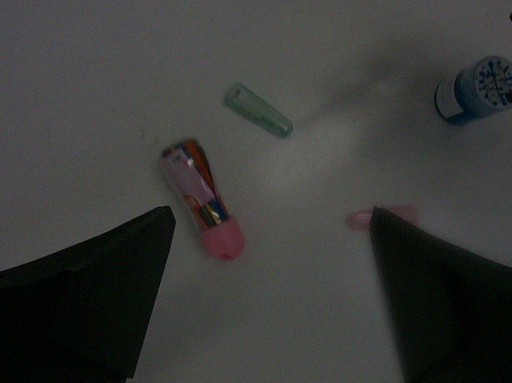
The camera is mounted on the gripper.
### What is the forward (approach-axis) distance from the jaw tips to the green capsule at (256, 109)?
22.2 centimeters.

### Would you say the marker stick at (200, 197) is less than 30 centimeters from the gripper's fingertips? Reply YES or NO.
YES

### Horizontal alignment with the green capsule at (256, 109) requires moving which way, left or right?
That's left.

